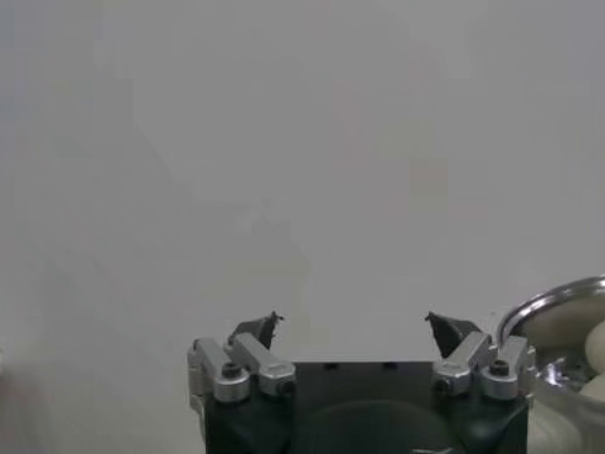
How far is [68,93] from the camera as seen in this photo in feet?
2.018

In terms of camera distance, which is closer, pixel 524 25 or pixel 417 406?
pixel 417 406

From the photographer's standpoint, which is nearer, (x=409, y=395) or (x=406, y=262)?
(x=409, y=395)

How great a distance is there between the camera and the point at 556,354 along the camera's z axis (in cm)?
38.7

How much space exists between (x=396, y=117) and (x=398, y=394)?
0.534 metres

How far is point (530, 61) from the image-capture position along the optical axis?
611 millimetres

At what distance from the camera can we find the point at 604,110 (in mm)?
615

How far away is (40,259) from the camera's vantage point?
0.634 m

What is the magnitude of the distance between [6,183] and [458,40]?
0.713 metres

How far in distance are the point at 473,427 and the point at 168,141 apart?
587 mm

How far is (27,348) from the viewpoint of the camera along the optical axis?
64.7 cm

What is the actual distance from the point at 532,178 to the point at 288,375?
0.616 meters

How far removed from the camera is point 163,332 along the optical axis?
0.647m

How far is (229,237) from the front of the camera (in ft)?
2.080

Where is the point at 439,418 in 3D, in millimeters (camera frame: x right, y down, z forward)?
(47, 66, 135)

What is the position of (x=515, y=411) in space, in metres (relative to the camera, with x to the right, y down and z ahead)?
(0.076, 0.065, 0.138)

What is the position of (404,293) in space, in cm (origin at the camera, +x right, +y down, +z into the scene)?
(16.6, 10.6, 64.2)

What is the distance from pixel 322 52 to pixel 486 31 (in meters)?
0.259

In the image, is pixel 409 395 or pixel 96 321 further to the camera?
pixel 96 321

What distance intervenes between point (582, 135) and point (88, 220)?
30.86 inches

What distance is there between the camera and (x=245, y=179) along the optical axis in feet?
2.056
